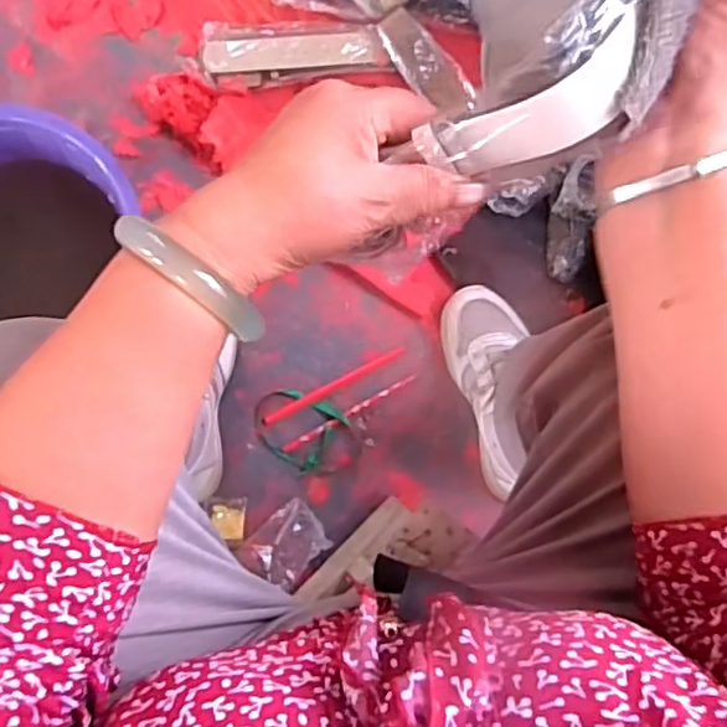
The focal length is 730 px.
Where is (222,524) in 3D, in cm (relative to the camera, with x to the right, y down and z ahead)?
(-15.8, 18.0, 81.6)

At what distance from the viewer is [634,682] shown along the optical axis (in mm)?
263

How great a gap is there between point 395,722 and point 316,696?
0.161ft

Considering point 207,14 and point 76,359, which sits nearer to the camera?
point 76,359

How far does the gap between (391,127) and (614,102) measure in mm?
90

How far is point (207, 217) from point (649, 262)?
189mm

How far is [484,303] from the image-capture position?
807 millimetres

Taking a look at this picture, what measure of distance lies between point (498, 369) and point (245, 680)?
0.528 meters

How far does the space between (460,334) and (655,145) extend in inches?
19.29

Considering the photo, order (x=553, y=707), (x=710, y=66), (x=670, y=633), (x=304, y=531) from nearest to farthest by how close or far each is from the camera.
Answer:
(x=553, y=707) → (x=710, y=66) → (x=670, y=633) → (x=304, y=531)

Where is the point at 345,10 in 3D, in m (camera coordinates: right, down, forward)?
(-0.021, -0.419, 0.865)

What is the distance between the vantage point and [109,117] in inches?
33.48

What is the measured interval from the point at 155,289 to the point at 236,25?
677mm

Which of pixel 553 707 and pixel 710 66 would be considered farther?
pixel 710 66

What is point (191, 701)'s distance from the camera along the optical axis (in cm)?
28.5

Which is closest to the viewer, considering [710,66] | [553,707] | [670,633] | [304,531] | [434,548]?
[553,707]

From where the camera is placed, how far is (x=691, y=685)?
0.863 feet

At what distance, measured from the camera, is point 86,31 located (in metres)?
0.856

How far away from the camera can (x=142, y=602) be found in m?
0.386

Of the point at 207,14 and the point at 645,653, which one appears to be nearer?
the point at 645,653

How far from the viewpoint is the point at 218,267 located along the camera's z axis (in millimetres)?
291

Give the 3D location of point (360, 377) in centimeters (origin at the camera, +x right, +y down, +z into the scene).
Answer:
(-0.4, 1.6, 83.9)

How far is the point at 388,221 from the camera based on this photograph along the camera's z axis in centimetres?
30.7
